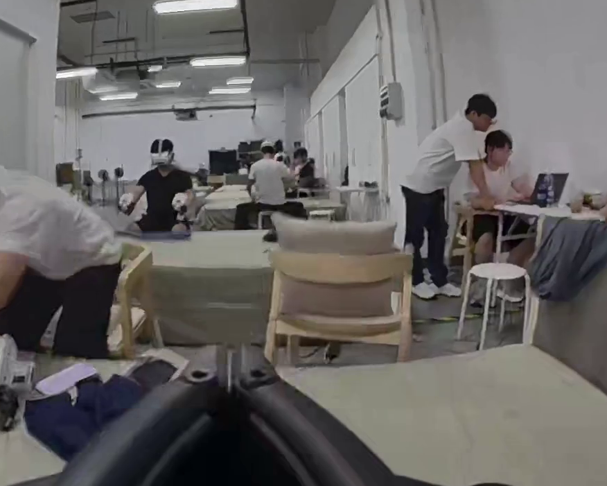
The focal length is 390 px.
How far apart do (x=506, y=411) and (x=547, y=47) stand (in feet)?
8.817

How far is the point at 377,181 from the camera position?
483.5 cm

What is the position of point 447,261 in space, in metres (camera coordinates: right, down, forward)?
(1.206, 0.176, 3.194)

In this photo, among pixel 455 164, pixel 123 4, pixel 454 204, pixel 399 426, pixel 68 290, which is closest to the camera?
pixel 399 426

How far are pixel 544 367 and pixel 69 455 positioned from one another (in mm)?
1133

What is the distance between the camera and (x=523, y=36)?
2571 millimetres

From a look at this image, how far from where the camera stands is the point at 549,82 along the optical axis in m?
2.405

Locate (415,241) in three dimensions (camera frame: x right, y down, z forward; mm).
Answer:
(836, 3, 2901)

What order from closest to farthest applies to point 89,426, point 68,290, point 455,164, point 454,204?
point 89,426 < point 68,290 < point 455,164 < point 454,204

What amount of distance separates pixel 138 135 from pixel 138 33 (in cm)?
242.7

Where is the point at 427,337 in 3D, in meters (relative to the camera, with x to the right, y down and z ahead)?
(0.746, 0.568, 2.287)

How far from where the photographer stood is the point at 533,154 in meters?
2.751

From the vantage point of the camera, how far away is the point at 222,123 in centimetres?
771.0

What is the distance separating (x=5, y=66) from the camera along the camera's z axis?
7.552 feet

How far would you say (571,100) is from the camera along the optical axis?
221.6 centimetres

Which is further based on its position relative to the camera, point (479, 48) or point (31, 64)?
point (479, 48)

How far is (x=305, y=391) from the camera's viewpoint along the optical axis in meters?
0.922

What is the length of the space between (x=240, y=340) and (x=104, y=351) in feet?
3.460

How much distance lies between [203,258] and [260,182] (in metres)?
2.844

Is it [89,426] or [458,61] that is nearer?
[89,426]

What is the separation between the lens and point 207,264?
6.639 feet

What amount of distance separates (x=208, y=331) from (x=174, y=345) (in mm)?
217

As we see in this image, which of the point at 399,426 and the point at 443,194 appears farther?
the point at 443,194
